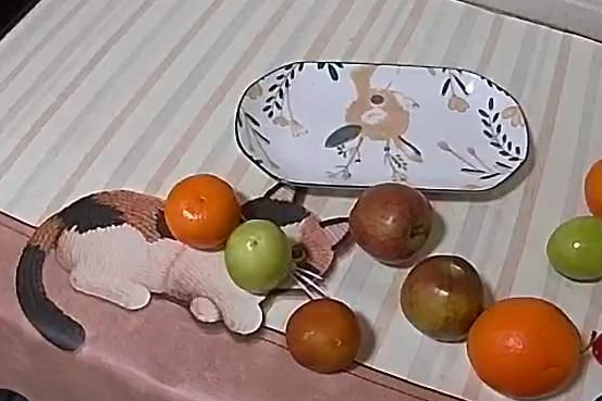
Hey, quick question: would the dark round fruit located at (324, 334) be too wide for the gripper if the fingers open to 9.5cm? Reply YES or NO.
NO
Which is it in the photo: is the dark round fruit located at (324, 334) up or down from the oval flowered plate located at (382, 125)?
down
